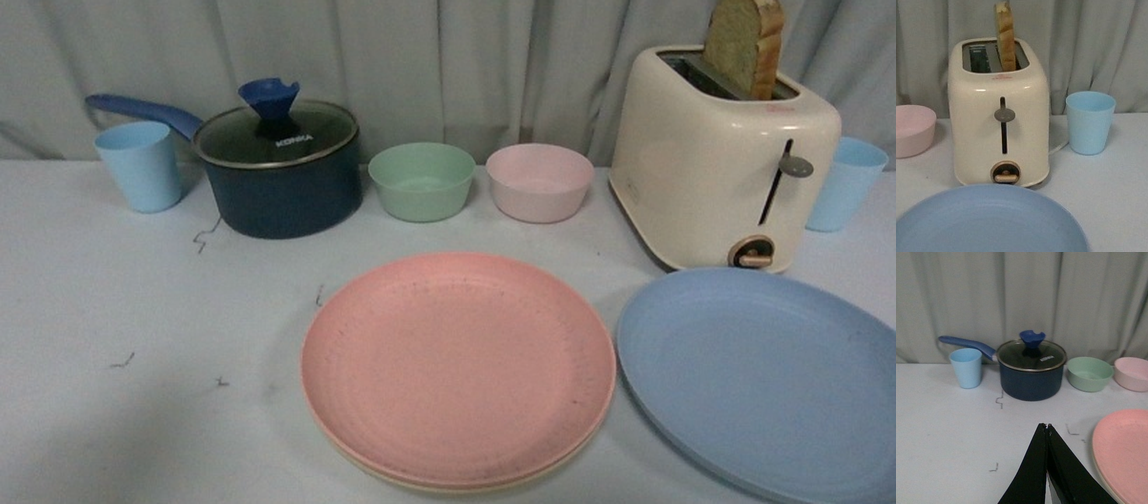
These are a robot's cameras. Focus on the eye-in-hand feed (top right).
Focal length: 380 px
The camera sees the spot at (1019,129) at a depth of 0.48 meters.
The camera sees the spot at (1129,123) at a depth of 0.71 meters.
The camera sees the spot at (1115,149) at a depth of 0.63 meters.
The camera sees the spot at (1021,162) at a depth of 0.50 meters.
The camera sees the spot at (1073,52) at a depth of 0.67 meters.
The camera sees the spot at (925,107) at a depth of 0.67 meters.
